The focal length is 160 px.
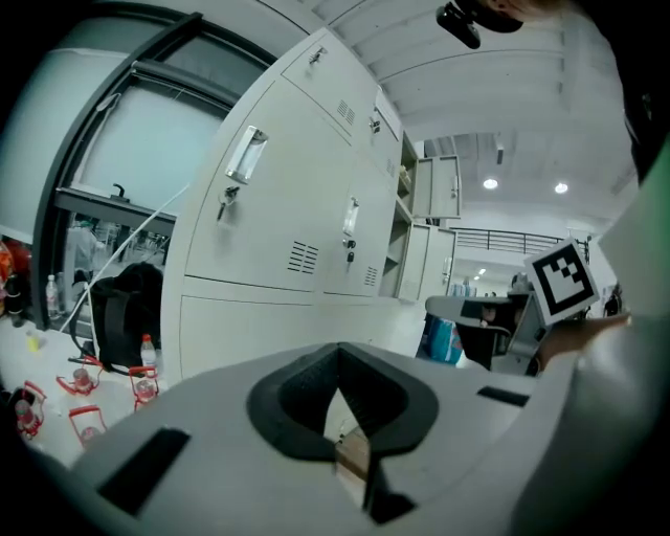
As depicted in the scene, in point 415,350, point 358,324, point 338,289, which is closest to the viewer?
point 338,289

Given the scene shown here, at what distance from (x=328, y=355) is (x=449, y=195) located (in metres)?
0.971

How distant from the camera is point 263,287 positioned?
0.277 m

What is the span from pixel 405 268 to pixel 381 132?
653 millimetres

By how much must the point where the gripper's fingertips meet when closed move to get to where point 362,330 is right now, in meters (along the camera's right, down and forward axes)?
(0.095, 0.188, 0.449)

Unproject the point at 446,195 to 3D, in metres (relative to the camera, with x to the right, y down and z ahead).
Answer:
(0.603, -0.382, 0.709)

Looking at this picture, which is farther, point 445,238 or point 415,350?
point 415,350

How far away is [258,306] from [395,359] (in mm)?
261

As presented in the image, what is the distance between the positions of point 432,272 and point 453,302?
0.698 meters

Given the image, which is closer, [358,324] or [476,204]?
[358,324]

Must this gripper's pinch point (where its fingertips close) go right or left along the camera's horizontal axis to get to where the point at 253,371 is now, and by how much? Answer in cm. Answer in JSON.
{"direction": "left", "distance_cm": 4.9}

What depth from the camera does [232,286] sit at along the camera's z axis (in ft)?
0.776

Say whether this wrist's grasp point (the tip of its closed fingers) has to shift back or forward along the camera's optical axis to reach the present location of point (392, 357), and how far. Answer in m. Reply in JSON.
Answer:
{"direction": "back", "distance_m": 0.024}

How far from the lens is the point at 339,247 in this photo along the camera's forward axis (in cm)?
41.3

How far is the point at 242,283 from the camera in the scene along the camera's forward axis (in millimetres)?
248

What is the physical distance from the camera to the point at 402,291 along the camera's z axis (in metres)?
0.797

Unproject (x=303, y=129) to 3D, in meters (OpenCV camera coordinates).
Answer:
(-0.070, -0.301, 0.280)

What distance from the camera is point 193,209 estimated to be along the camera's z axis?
17.7 cm

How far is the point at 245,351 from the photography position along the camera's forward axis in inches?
10.17

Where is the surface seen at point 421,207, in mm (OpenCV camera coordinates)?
(481, -323, 787)

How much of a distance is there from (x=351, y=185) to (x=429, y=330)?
7.110 ft

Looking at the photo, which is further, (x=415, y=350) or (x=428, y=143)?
(x=428, y=143)

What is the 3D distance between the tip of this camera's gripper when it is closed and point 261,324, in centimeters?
23.5

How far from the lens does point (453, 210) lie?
677 millimetres

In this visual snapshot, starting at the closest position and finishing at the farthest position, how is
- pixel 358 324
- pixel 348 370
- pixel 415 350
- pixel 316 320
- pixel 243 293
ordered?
pixel 348 370, pixel 243 293, pixel 316 320, pixel 358 324, pixel 415 350

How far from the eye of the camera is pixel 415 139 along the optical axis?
1.388m

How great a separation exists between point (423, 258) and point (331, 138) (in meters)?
0.707
